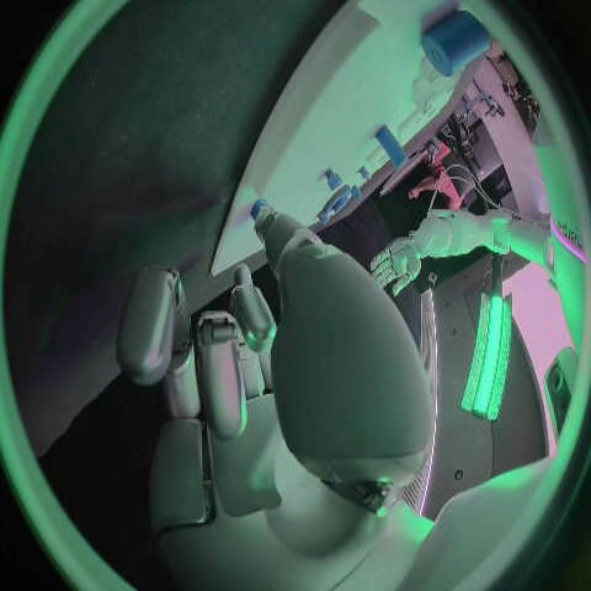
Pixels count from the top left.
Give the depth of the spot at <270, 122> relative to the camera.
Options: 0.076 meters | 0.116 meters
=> 0.076 meters
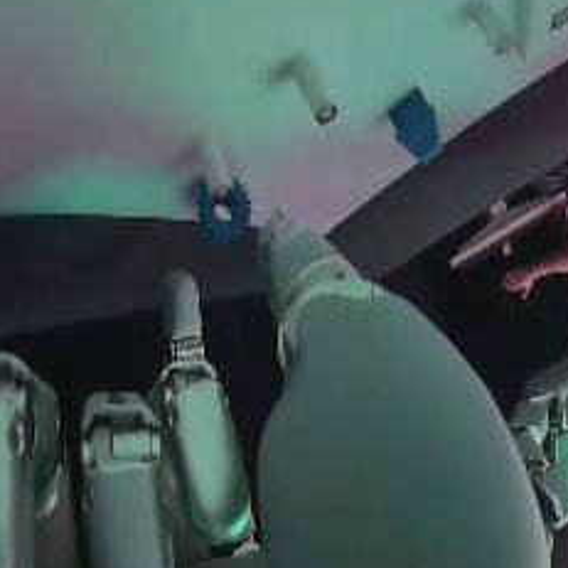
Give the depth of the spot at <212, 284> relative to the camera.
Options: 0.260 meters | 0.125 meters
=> 0.260 meters
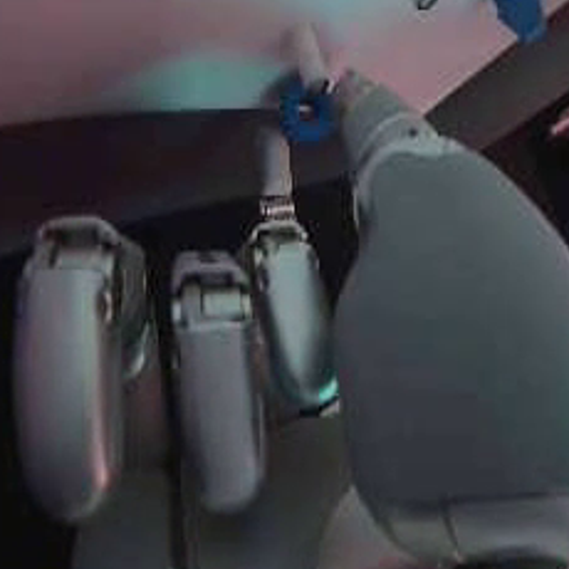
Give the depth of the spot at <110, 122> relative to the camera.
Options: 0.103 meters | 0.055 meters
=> 0.103 meters
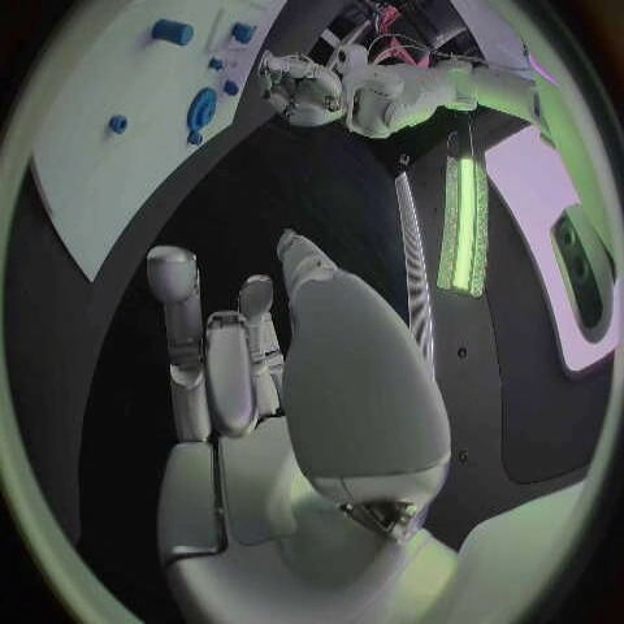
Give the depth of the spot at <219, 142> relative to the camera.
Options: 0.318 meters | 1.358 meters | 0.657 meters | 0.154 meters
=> 0.318 meters
